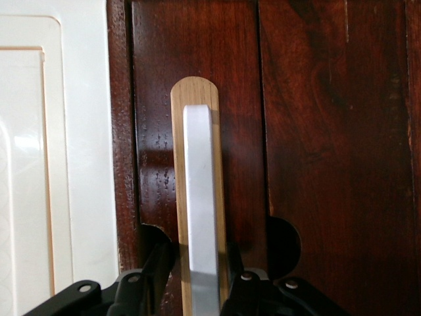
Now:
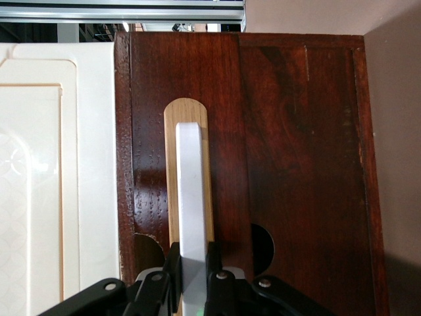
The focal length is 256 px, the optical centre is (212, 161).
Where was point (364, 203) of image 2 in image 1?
[411, 194]
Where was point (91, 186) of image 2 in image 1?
[83, 172]
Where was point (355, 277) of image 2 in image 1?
[397, 281]
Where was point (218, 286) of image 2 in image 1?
on the gripper
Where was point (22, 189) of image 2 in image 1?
[1, 176]
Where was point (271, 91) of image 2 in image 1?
[301, 56]
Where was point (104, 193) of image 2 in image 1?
[99, 181]
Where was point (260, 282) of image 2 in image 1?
on the gripper
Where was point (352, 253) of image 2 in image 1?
[395, 253]
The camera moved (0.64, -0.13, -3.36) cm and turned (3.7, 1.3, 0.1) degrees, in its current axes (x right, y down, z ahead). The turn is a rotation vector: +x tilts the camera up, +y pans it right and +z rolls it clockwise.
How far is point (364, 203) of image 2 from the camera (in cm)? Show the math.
Same point in image 1: (411, 194)
Lens distortion: small
Without the rotation = (411, 194) rotated by (-3.7, -1.3, -0.1) degrees = (404, 210)
Disparity in x = 404 - 364 = 40 px
Pixels from centre = 404 - 212 = 192 px
Depth = (focal length * move right - pixels from centre * move ahead) / disparity = (256 * 0.64 - 192 * (-3.36)) / 40 = (163.84 - (-645.12)) / 40 = 808.96 / 40 = 20.2 cm
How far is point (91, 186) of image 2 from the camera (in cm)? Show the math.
Same point in image 1: (83, 172)
Lens distortion: small
Without the rotation = (83, 172) rotated by (-3.7, -1.3, -0.1) degrees = (75, 189)
Disparity in x = 75 - 91 = -16 px
Pixels from centre = 75 - 212 = -137 px
Depth = (focal length * move right - pixels from centre * move ahead) / disparity = (256 * 0.64 - (-137) * (-3.36)) / (-16) = (163.84 - 460.32) / (-16) = -296.48 / (-16) = 18.5 cm
